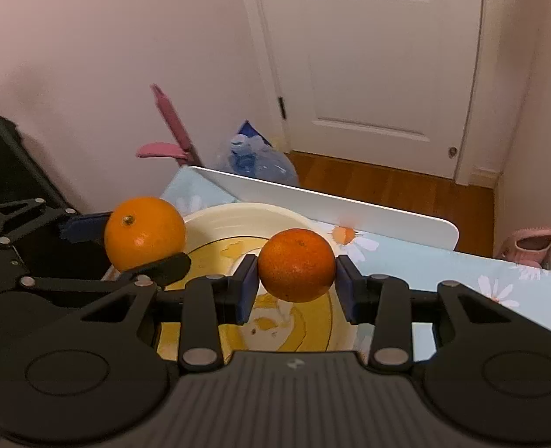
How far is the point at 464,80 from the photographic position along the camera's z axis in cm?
87.0

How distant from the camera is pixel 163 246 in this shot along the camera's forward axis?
0.192 m

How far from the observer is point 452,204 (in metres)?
1.179

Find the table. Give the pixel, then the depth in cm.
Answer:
[442, 261], 25.5 cm

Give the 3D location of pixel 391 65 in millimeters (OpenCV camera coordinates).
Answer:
(393, -533, 962)

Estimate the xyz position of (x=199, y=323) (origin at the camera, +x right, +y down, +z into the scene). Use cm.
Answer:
(-1.8, 2.4, 7.4)

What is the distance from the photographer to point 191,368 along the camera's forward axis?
0.190 ft

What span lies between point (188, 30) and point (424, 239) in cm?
90.2

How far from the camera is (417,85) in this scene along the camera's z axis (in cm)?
97.7

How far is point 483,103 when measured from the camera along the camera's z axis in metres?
0.894

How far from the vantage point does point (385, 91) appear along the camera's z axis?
1056mm

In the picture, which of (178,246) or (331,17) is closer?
(178,246)

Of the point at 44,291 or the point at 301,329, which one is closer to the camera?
the point at 44,291

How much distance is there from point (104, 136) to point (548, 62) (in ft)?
3.878

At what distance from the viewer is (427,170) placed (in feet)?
4.127

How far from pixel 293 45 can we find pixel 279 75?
161mm

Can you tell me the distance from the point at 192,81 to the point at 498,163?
1.177 meters
